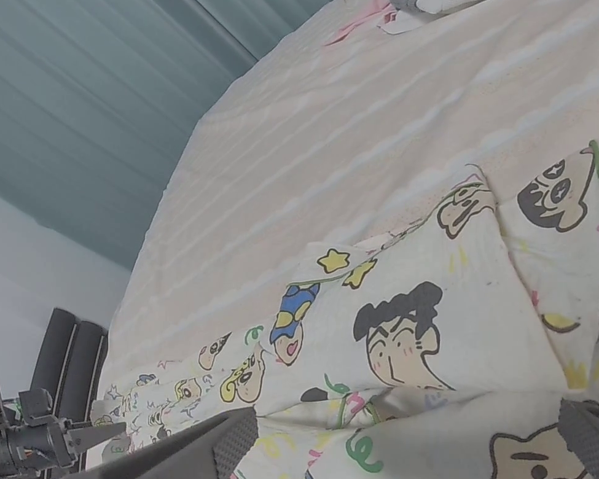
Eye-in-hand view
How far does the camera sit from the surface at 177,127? 1.63 metres
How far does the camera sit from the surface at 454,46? 0.28 metres
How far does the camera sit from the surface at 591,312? 0.07 metres
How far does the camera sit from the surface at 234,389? 0.21 metres
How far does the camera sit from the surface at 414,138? 0.25 metres
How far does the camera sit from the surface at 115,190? 1.87 metres
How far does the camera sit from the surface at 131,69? 1.40 metres
